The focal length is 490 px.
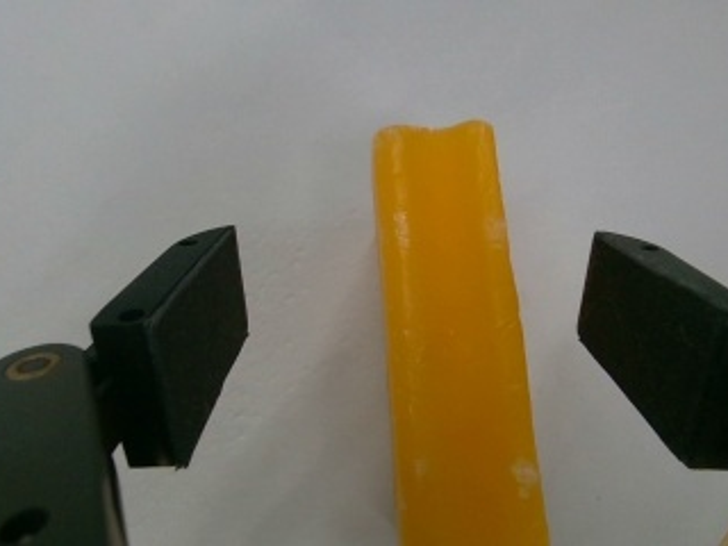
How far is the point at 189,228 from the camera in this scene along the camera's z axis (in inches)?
7.12

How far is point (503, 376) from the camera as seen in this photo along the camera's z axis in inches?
3.99

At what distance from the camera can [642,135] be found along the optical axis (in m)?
0.187

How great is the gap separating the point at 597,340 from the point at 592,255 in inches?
0.68

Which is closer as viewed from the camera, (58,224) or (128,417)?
(128,417)

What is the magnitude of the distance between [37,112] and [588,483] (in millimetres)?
242

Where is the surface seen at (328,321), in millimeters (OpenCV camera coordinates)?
(-12, 17, 171)

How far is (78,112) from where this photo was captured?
0.636 feet

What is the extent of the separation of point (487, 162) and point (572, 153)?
0.301ft

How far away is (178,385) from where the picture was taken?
78 millimetres

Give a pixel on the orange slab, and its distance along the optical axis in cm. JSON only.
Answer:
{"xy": [453, 342], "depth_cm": 10.4}

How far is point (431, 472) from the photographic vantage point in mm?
98

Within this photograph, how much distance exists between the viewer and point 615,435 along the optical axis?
6.29 inches

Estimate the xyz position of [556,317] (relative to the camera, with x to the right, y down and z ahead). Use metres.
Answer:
(0.067, 0.016, 0.170)

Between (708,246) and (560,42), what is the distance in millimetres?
99

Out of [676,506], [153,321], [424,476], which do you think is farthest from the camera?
[676,506]

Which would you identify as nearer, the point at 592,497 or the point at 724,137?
the point at 592,497

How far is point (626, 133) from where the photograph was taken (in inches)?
7.39
